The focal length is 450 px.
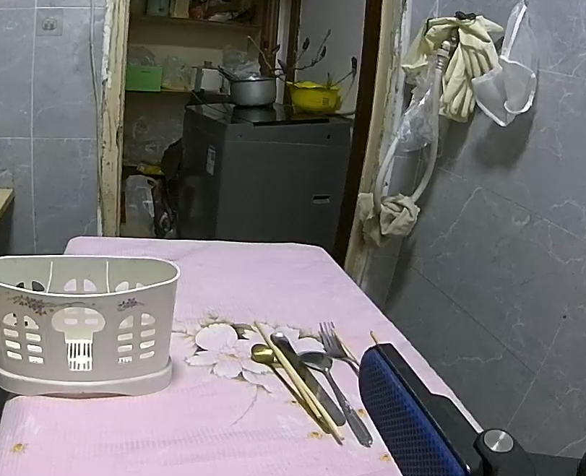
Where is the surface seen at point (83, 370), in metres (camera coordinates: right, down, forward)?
(-0.188, 0.127, 0.368)

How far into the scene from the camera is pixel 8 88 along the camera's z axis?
76.7 centimetres

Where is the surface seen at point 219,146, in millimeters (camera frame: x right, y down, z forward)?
(-234, -297, 1411)

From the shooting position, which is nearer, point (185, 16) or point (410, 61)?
point (410, 61)

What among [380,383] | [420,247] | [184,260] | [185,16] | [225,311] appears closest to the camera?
[380,383]

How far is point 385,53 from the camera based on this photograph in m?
1.117

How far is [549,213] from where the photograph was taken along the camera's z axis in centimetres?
81.8

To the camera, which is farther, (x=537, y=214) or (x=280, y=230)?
(x=280, y=230)

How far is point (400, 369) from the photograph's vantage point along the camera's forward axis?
0.102m

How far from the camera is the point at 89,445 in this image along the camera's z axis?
1.072 ft

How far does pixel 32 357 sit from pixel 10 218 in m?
0.685

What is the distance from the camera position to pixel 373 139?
1.199m

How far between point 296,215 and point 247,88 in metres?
0.530

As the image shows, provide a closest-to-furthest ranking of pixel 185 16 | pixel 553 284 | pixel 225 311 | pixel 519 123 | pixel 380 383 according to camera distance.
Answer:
pixel 380 383 → pixel 225 311 → pixel 553 284 → pixel 519 123 → pixel 185 16

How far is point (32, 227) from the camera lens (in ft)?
2.965

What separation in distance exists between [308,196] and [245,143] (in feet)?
1.053

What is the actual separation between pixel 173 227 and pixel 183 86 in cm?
71.1

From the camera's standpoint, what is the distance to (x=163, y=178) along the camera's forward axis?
2032 millimetres

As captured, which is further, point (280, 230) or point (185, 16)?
point (185, 16)

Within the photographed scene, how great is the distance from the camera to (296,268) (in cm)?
74.8

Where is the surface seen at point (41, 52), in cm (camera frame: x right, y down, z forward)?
(-51.2, -39.9, 77.1)

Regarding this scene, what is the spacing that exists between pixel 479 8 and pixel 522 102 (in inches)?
11.90

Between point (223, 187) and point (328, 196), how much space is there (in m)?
0.415
